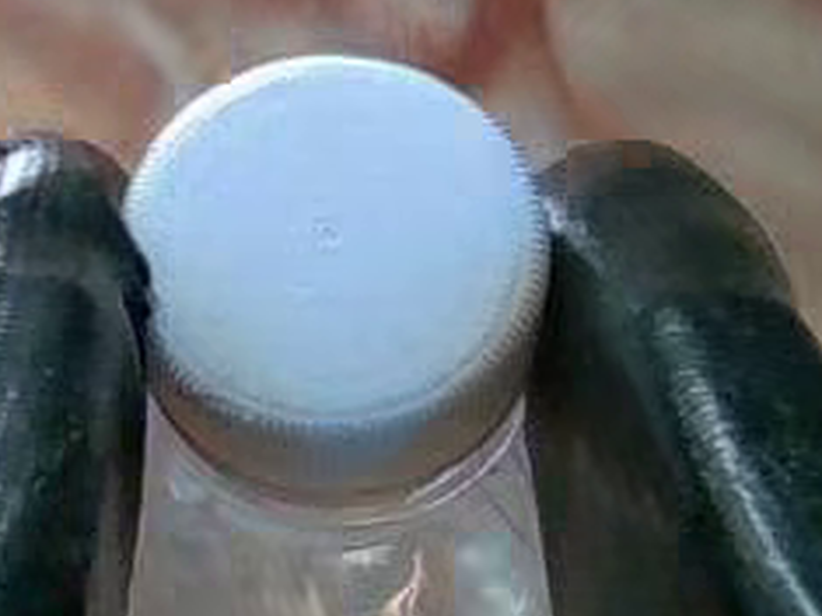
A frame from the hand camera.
**What's the white cap's width?**
1.0 inches.

**Could you estimate how far the white cap is from the camera?**
3.7 inches.

